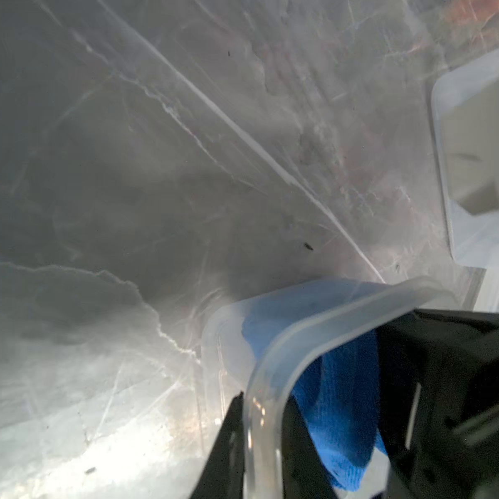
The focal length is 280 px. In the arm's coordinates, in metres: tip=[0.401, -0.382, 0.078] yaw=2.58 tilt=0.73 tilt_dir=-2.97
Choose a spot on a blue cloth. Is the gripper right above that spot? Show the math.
Blue cloth: pixel (343, 449)
Going straight down, the gripper lands at: (207, 357)
Offset right in the image ≈ 0.039 m
Offset up in the image ≈ -0.029 m
Image right, in the arm's axes = (cos(yaw), sin(yaw)) = (cos(2.58), sin(2.58)) = (-0.846, 0.533)
Image up, in the arm's axes = (-sin(yaw), cos(yaw)) = (-0.533, -0.846)
Move = offset right × image right + offset up × image up = 0.039 × (-0.846, 0.533) + (-0.029) × (-0.533, -0.846) = (-0.018, 0.045) m
Target = tip + move = (0.401, -0.382) + (-0.018, 0.045) = (0.383, -0.337) m
Distance to move = √((-0.018)² + 0.045²) = 0.048 m
Lined up (within 0.02 m)? 0.048 ≥ 0.02, so no
